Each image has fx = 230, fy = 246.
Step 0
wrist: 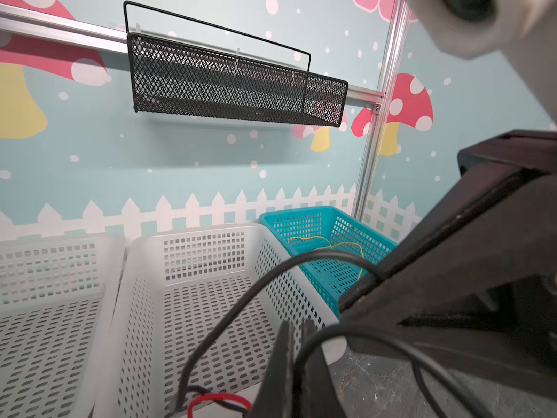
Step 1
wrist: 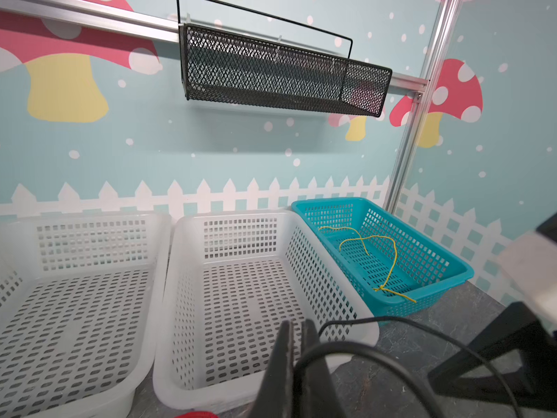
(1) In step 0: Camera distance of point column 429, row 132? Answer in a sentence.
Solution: The picture puts point column 429, row 132 at a depth of 631mm.
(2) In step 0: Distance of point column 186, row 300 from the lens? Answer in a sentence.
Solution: Seen from the camera, point column 186, row 300 lies at a depth of 470mm.
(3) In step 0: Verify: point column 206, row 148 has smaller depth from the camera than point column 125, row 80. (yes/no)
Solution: no
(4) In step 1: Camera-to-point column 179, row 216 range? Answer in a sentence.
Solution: The distance from the camera to point column 179, row 216 is 566mm.
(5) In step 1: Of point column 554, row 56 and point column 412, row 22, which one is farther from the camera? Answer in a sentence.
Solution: Comparing point column 412, row 22 with point column 554, row 56, the object at greater depth is point column 412, row 22.
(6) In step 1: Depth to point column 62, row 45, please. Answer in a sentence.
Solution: Point column 62, row 45 sits 387mm from the camera.
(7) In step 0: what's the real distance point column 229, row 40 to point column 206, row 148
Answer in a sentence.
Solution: Going straight from point column 229, row 40 to point column 206, row 148 covers 219mm.
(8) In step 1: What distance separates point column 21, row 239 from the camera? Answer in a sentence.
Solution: The distance from the camera to point column 21, row 239 is 429mm.
